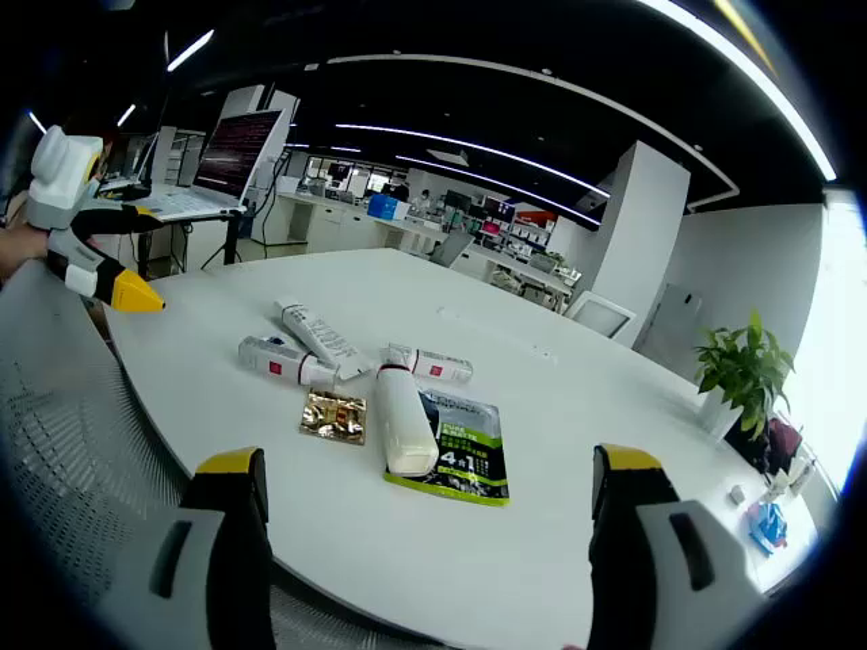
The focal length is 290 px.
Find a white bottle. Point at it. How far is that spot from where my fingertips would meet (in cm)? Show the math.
Where the fingertips would meet: at (454, 441), depth ≈ 12.8 cm
White bottle: at (408, 439), depth ≈ 21.9 cm
Ahead = object depth - fingertip depth = 21.9 - 12.8 = 9.1 cm
Right of the fingertips ≈ -2.9 cm
Down from the fingertips ≈ 3.8 cm
Distance = √(ahead² + right² + down²) = √(9.1² + (-2.9)² + 3.8²) = 10.3 cm
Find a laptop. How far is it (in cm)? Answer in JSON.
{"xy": [241, 136], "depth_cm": 46.6}
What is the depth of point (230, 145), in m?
0.480
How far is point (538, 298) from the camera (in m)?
3.938
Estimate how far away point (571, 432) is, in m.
0.357
